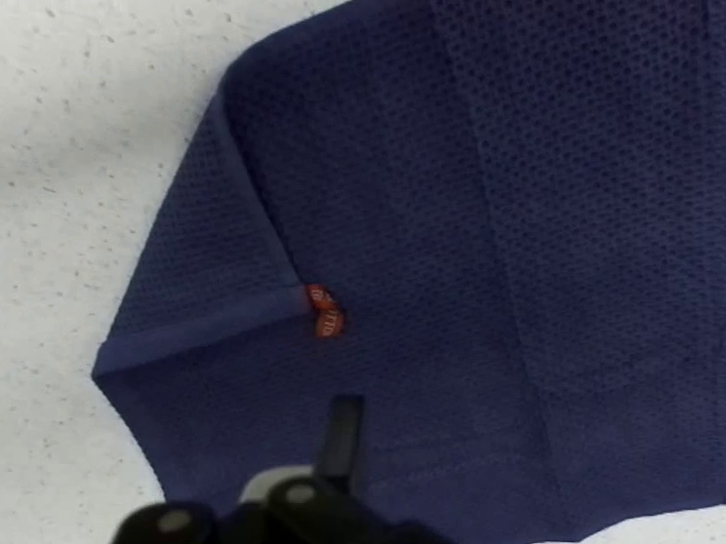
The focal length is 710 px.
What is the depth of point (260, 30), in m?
0.295
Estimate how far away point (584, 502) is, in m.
0.436
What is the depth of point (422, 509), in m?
0.439
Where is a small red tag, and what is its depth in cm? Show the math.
Position in the image: (328, 321)
Edges: (320, 284), (333, 337)
Apparent size = √((333 - 320)² + (337 - 284)²) = 55 px
Real size ≈ 2.9 cm
Distance from the camera = focal length × real size / apparent size = 710 × 2.9 / 55 = 37.4 cm
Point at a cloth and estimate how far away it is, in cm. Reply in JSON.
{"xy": [594, 241], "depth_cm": 34.6}
